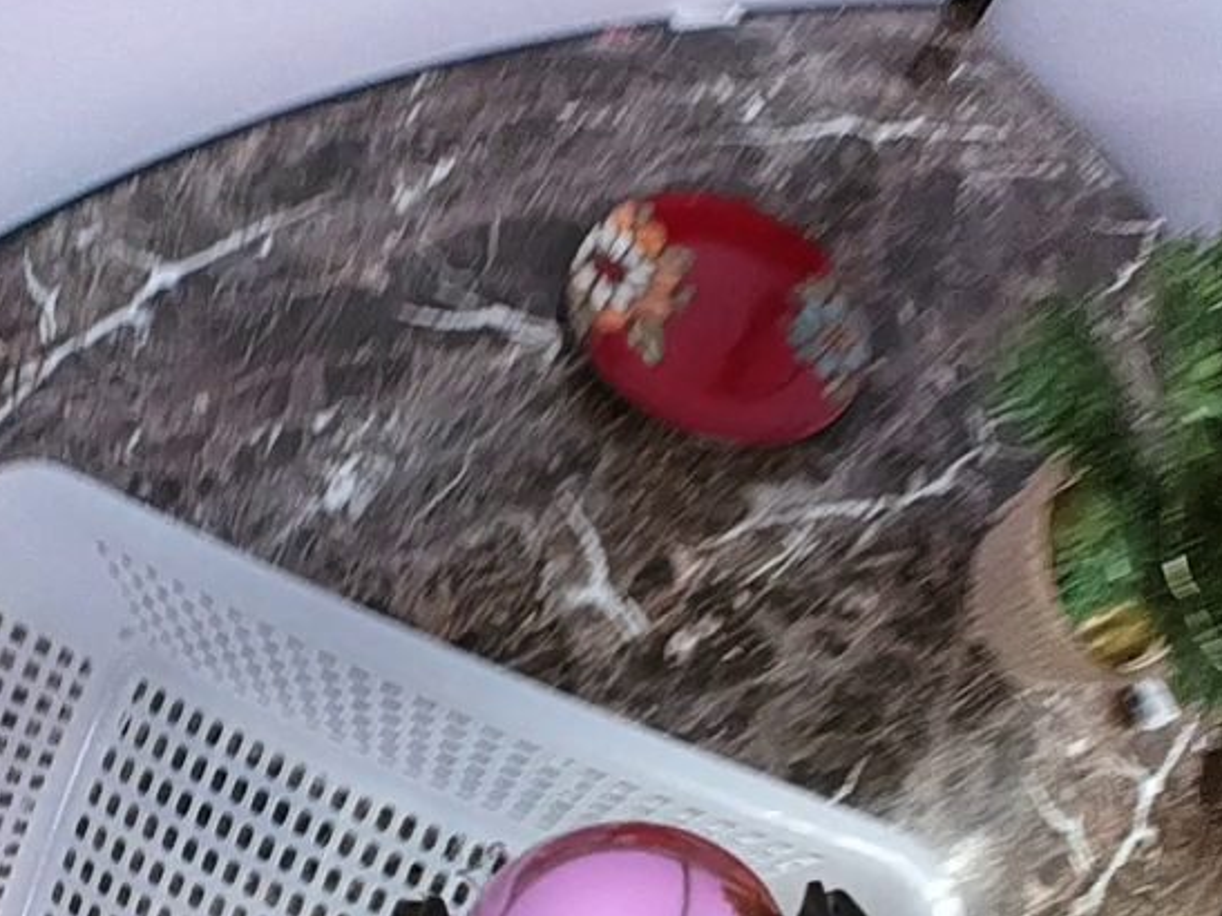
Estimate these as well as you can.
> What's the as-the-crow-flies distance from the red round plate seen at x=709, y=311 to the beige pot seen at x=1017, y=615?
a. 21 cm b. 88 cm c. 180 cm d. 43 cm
a.
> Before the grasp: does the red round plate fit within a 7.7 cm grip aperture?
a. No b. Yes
a.
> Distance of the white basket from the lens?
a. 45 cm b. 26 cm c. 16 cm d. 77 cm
b.
